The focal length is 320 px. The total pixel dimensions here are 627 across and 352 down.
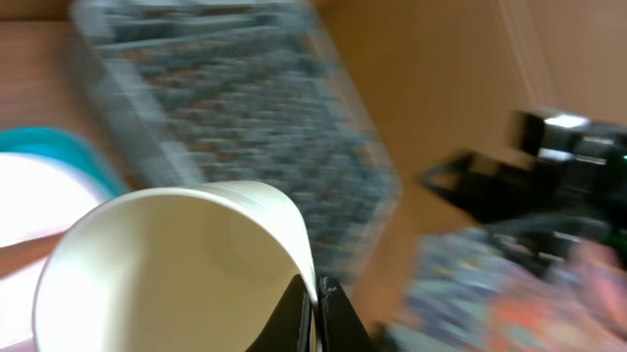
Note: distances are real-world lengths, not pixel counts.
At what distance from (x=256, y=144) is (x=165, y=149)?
8.99 inches

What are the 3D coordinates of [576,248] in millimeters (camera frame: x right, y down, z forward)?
(204, 56, 244)

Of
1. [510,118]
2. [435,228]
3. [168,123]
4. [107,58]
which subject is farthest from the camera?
[435,228]

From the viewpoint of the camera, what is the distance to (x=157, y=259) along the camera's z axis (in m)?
0.123

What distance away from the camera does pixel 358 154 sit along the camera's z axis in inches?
31.35

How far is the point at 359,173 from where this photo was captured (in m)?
0.790

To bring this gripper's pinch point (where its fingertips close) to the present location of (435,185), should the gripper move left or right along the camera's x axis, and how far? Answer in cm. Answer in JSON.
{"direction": "right", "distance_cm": 12.7}

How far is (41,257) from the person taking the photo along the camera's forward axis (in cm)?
30.3

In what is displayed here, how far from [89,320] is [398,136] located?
924 mm

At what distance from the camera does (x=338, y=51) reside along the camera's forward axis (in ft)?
2.992

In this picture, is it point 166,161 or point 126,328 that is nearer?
point 126,328

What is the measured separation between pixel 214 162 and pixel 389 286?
0.578m

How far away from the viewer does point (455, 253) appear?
105.3cm

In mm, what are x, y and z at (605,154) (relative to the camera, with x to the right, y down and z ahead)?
(245, -20, 265)

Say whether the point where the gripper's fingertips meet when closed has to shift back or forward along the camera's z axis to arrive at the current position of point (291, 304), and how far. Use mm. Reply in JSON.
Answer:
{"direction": "back", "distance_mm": 23}

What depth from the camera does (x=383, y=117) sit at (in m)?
0.940

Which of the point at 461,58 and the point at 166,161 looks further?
the point at 461,58

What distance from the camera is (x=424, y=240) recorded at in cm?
107.4

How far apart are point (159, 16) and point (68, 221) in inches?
10.87

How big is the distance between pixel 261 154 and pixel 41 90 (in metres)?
0.309

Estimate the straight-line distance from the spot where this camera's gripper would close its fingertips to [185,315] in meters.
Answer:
0.062

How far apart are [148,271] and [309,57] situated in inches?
26.41

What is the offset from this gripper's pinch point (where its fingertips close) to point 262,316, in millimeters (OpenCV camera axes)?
(-21, 24, 37)

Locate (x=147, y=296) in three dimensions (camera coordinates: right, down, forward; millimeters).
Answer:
(-63, 45, 118)

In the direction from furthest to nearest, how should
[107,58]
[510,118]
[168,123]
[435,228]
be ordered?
[435,228], [510,118], [168,123], [107,58]

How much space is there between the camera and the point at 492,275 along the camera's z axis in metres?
1.029
